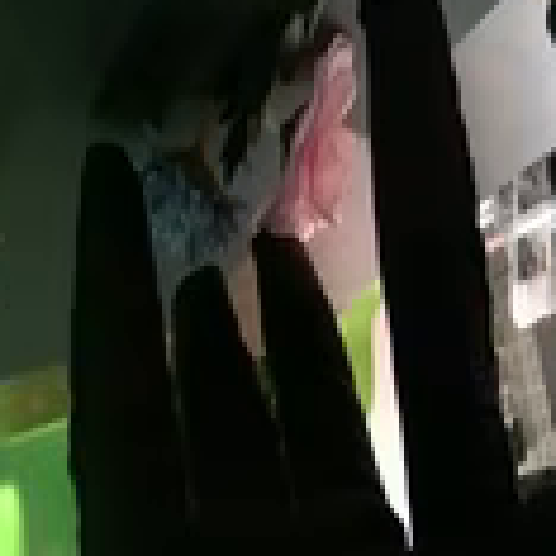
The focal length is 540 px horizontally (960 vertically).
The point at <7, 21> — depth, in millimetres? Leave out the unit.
127
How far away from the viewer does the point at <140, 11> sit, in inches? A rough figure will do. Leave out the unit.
6
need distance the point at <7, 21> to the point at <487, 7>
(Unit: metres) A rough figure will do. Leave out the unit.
0.17
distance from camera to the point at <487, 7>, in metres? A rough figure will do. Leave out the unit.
0.20
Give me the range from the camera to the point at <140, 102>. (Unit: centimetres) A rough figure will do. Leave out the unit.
16
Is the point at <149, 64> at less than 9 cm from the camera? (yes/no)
no
